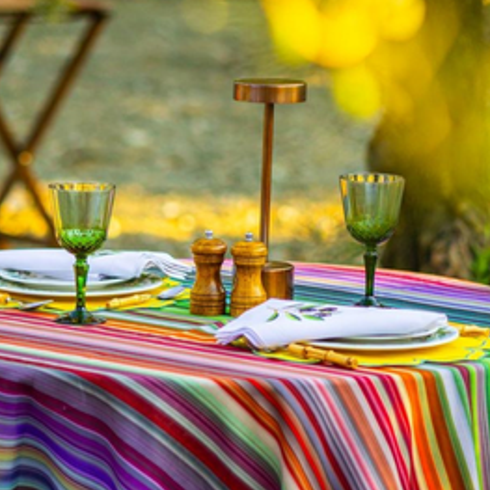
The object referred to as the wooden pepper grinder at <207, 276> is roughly 11 cm long.
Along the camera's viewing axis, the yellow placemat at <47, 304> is 324 cm out.
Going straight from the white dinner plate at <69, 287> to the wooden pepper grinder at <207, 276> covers 20 cm.
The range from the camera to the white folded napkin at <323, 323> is 297 cm.
